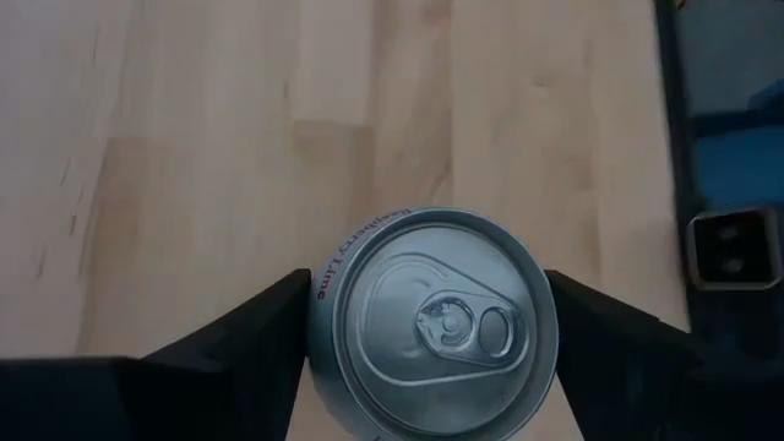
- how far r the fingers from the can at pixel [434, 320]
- about 1.9 cm
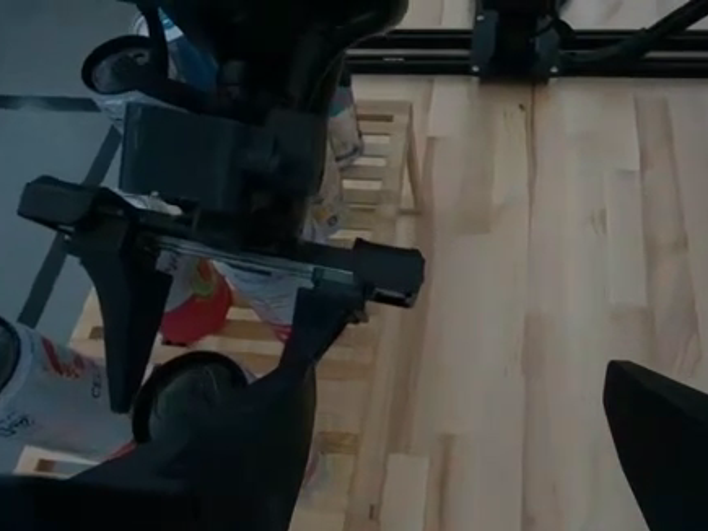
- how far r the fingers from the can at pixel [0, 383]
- about 25.6 cm
